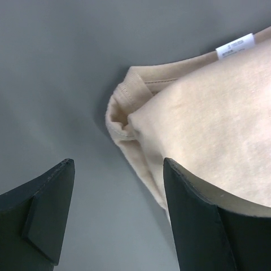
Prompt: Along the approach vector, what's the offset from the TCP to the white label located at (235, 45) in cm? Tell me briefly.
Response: 7.5 centimetres or so.

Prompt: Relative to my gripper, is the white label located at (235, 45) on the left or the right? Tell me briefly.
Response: Right!

